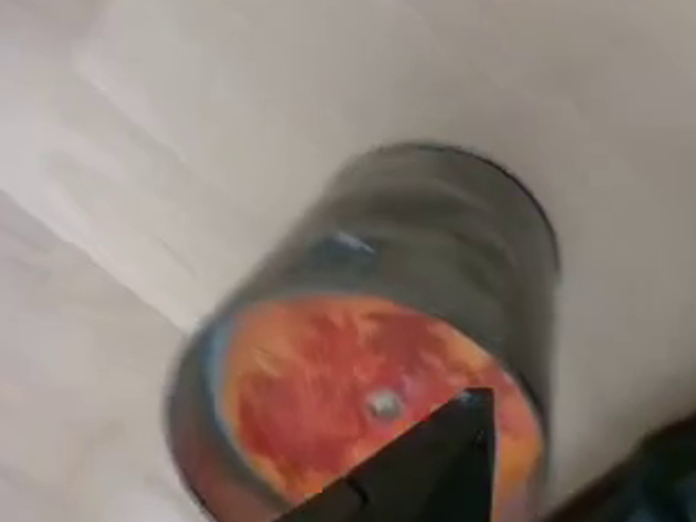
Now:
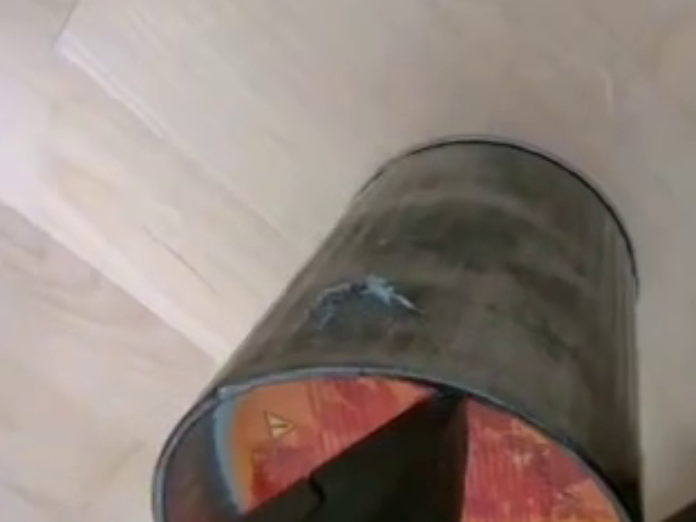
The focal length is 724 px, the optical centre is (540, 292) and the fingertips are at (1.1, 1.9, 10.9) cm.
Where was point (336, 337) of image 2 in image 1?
[318, 271]
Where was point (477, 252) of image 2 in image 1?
[429, 220]
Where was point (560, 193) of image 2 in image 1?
[495, 186]
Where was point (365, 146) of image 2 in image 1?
[336, 153]
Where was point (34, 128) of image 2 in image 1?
[44, 133]
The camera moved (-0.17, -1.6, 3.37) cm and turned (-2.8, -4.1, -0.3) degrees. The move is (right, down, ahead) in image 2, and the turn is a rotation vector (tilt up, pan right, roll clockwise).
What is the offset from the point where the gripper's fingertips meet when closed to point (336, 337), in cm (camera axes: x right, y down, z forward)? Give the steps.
In image 1: (318, 271)
Lens distortion: small
Without the rotation = (318, 271) rotated by (2.8, 4.1, 0.3) degrees = (373, 235)
Shift in y = 235 − 337 = -102 px
Pixels from centre = 235 − 292 = -57 px
Depth = (focal length × move down − pixels from centre × move ahead) ÷ shift = (724 × (-1.6) − (-57) × 3.37) ÷ (-102) = (-1158.4 − (-192.09)) ÷ (-102) = -966.31 ÷ (-102) = 9.5 cm
Right of the camera = (x − centre x) × depth ÷ focal length = (336 − 540) × 9.5 ÷ 724 = -2.7 cm
Down from the camera = (y − centre y) × depth ÷ focal length = (337 − 292) × 9.5 ÷ 724 = 0.6 cm
From the fingertips = (right, down, depth) − fingertips = (-2.7, 0.6, 9.5) − (1.1, 1.9, 10.9) = (-3.8, -1.3, -1.4) cm
Between the fingers? maybe
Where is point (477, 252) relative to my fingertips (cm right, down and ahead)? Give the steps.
In image 1: (429, 220)
Lens distortion: small
Without the rotation = (429, 220) rotated by (2.8, 4.1, 0.3) degrees = (482, 184)
Shift in y = 184 − 252 = -68 px
Pixels from centre = 184 − 292 = -108 px
Depth = (focal length × move down − pixels from centre × move ahead) ÷ shift = (724 × (-1.6) − (-108) × 3.37) ÷ (-68) = (-1158.4 − (-363.96)) ÷ (-68) = -794.44 ÷ (-68) = 11.7 cm
Right of the camera = (x − centre x) × depth ÷ focal length = (477 − 540) × 11.7 ÷ 724 = -1.0 cm
Down from the camera = (y − centre y) × depth ÷ focal length = (252 − 292) × 11.7 ÷ 724 = -0.6 cm
From the fingertips = (right, down, depth) − fingertips = (-1.0, -0.6, 11.7) − (1.1, 1.9, 10.9) = (-2.1, -2.5, 0.8) cm
Between the fingers? no
